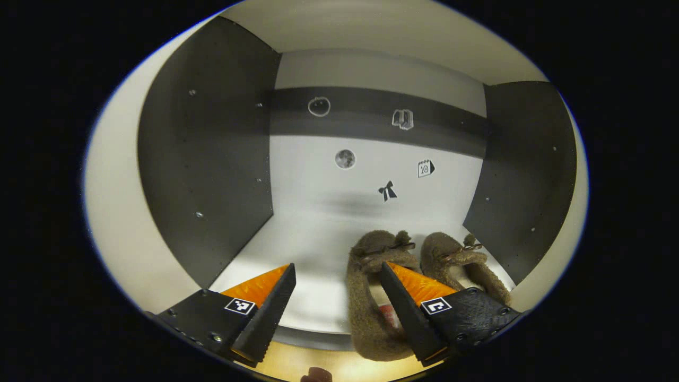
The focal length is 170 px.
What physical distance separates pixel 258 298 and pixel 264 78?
366 millimetres

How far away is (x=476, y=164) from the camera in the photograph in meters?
0.31

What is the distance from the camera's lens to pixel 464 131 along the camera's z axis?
280 mm

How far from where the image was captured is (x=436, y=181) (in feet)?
1.12

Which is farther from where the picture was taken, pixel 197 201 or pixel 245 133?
pixel 245 133

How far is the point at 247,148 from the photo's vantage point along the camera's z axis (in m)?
0.25

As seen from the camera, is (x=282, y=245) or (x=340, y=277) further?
(x=282, y=245)

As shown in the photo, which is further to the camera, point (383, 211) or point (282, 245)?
point (383, 211)

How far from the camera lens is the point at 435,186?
346 mm

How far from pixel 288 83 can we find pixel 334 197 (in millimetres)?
307

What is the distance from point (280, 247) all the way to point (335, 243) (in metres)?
0.10

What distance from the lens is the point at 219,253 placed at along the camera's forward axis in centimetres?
18.6

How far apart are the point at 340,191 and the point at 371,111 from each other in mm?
202

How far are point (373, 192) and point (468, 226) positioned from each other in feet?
0.94

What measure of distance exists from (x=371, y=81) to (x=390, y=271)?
35.1 cm

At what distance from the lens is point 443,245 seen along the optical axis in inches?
7.38

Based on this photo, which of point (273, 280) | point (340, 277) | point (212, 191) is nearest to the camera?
point (273, 280)

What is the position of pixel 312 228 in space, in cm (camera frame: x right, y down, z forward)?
(-6.0, 8.9, 36.2)

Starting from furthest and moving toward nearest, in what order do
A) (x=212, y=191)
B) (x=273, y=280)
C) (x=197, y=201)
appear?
(x=212, y=191) → (x=197, y=201) → (x=273, y=280)

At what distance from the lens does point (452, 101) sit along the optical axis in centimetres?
25.3

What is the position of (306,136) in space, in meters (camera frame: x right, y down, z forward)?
(-0.066, -0.133, 0.324)

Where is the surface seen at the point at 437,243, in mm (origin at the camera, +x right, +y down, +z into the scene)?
(136, 79, 198)

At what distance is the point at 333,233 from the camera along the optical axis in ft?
1.15
